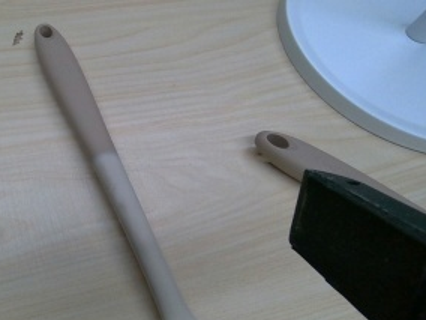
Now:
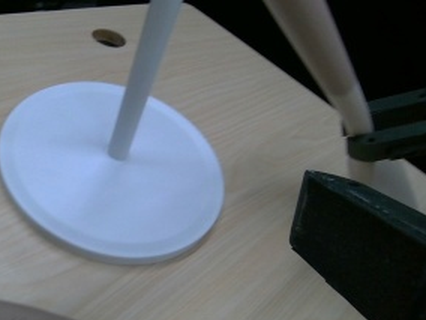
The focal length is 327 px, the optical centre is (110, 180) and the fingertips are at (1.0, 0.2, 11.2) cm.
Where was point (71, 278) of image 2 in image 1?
[356, 146]
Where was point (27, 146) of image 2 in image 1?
[319, 17]
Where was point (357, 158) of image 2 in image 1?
out of view
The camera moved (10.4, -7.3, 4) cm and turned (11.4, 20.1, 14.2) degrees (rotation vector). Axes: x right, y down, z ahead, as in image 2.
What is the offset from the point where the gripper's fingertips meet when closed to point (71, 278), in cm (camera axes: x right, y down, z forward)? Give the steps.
In image 1: (356, 146)
Lens distortion: small
With the camera's turn undone = (356, 146) rotated by (-11.4, -20.1, -14.2) degrees = (203, 175)
Disparity in x = 203 - 71 = 132 px
Pixels from centre = 203 - 110 = 93 px
Depth = (focal length * move right - pixels from centre * move ahead) / disparity = (327 * 10.4 - 93 * 4) / 132 = (3400.8 - 372) / 132 = 3028.8 / 132 = 22.9 cm
Right of the camera = (x - centre x) * depth / focal length = (71 - 110) * 22.9 / 327 = -2.7 cm
Down from the camera = (y - centre y) * depth / focal length = (278 - 180) * 22.9 / 327 = 6.9 cm
From the fingertips = (right, down, depth) - fingertips = (-2.7, 6.9, 22.9) - (1.0, 0.2, 11.2) = (-3.7, 6.7, 11.7) cm
Between the fingers? no
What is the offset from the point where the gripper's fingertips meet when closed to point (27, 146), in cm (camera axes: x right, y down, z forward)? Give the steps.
In image 1: (319, 17)
Lens distortion: small
With the camera's turn undone = (319, 17) rotated by (-11.4, -20.1, -14.2) degrees = (145, 81)
Disparity in x = 145 - 27 = 118 px
Pixels from centre = 145 - 110 = 35 px
Depth = (focal length * move right - pixels from centre * move ahead) / disparity = (327 * 10.4 - 35 * 4) / 118 = (3400.8 - 140) / 118 = 3260.8 / 118 = 27.6 cm
Right of the camera = (x - centre x) * depth / focal length = (27 - 110) * 27.6 / 327 = -7.0 cm
Down from the camera = (y - centre y) * depth / focal length = (146 - 180) * 27.6 / 327 = -2.9 cm
From the fingertips = (right, down, depth) - fingertips = (-7.0, -2.9, 27.6) - (1.0, 0.2, 11.2) = (-8.0, -3.1, 16.4) cm
Between the fingers? no
